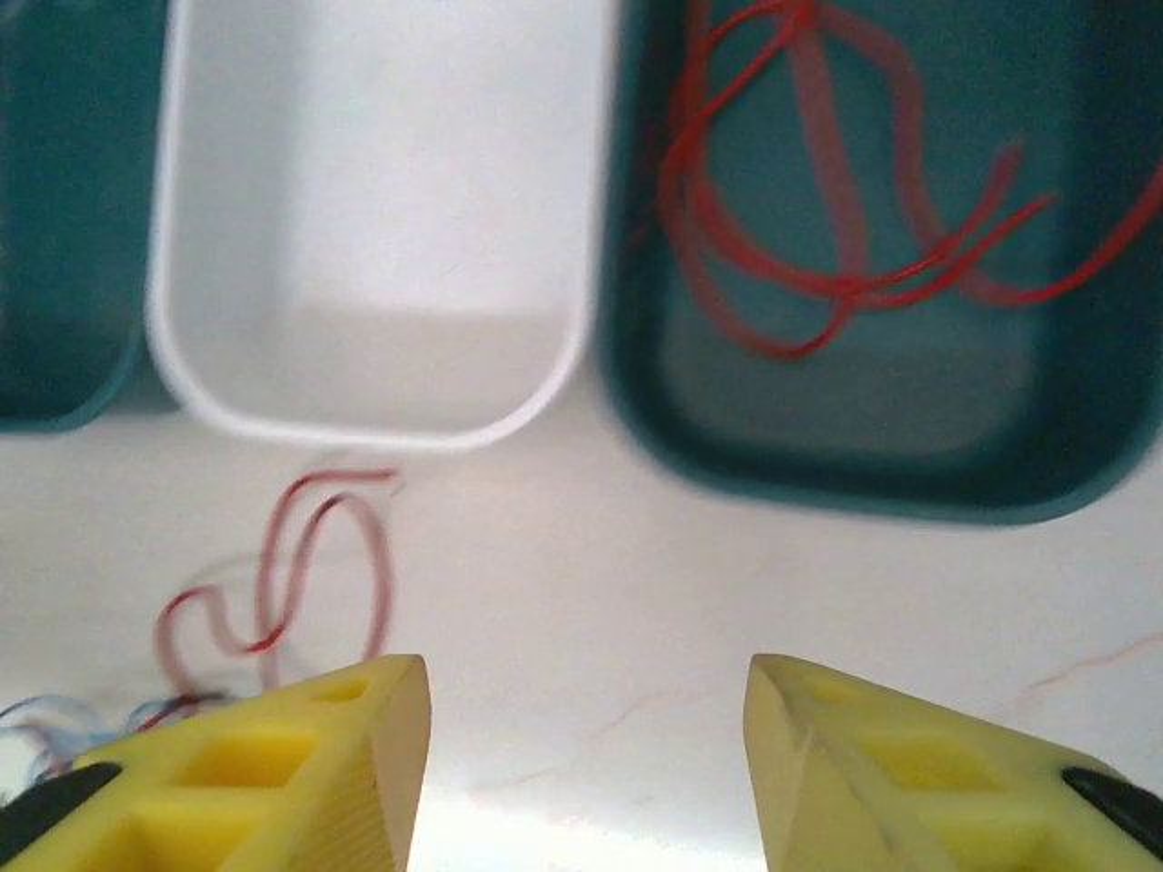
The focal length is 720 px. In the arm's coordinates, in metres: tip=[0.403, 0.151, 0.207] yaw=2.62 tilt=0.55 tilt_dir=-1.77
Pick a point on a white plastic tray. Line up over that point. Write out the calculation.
White plastic tray: at (377, 217)
Spot straight below the gripper: (676, 546)
Offset right in the image ≈ -0.127 m
Offset up in the image ≈ 0.139 m
Image right, in the arm's axes = (cos(yaw), sin(yaw)) = (cos(2.62), sin(2.62)) = (-0.867, 0.498)
Image up, in the arm's axes = (-sin(yaw), cos(yaw)) = (-0.498, -0.867)
Move = offset right × image right + offset up × image up = -0.127 × (-0.867, 0.498) + 0.139 × (-0.498, -0.867) = (0.041, -0.184) m
Target = tip + move = (0.403, 0.151) + (0.041, -0.184) = (0.444, -0.033) m
Distance to move = √(0.041² + (-0.184)²) = 0.189 m
Lined up before the move (within 0.02 m)? 0.189 ≥ 0.02, so no
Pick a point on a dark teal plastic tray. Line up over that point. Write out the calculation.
Dark teal plastic tray: at (951, 407)
Spot straight below the gripper: (676, 546)
Offset right in the image ≈ 0.099 m
Offset up in the image ≈ 0.052 m
Image right, in the arm's axes = (cos(yaw), sin(yaw)) = (cos(2.62), sin(2.62)) = (-0.867, 0.498)
Image up, in the arm's axes = (-sin(yaw), cos(yaw)) = (-0.498, -0.867)
Move = offset right × image right + offset up × image up = 0.099 × (-0.867, 0.498) + 0.052 × (-0.498, -0.867) = (-0.112, 0.004) m
Target = tip + move = (0.403, 0.151) + (-0.112, 0.004) = (0.291, 0.155) m
Distance to move = √((-0.112)² + 0.004²) = 0.112 m
Lined up before the move (within 0.02 m)? 0.112 ≥ 0.02, so no
